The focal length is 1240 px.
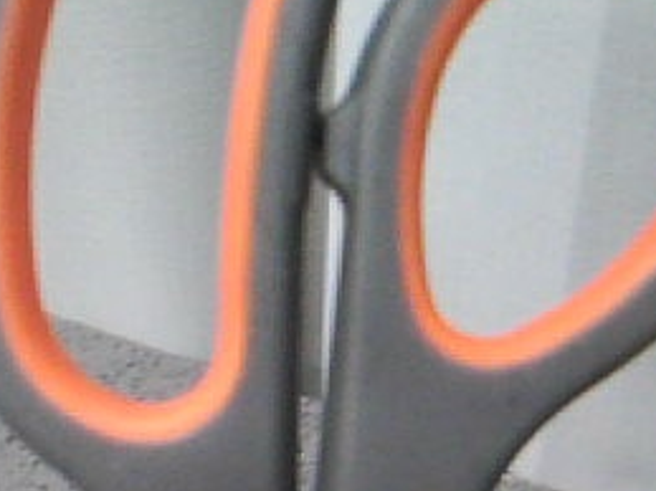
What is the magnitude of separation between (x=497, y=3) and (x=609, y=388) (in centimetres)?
11.2

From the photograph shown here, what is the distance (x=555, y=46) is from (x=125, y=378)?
165 mm

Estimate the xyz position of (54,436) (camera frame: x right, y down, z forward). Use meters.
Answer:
(-0.025, 0.017, 0.111)

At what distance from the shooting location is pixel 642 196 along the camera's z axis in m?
0.30

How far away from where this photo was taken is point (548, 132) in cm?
29.6

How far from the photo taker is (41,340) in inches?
4.47

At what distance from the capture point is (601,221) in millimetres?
305

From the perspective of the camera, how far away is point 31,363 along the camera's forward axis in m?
0.11

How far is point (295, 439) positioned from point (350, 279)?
1.6 cm

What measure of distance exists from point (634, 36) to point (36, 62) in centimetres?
18.4

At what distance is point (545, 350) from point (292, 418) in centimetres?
2.8

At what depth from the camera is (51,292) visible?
400 mm

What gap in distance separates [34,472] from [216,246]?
0.289 feet

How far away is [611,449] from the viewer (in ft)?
1.14

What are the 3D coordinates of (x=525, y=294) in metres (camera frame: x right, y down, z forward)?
(0.052, 0.013, 0.325)

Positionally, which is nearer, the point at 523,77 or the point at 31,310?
the point at 31,310

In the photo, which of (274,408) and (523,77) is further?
(523,77)

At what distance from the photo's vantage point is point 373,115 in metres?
0.12

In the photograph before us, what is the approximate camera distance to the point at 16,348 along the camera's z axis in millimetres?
112

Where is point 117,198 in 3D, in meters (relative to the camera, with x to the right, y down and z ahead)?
(-0.063, -0.014, 0.373)
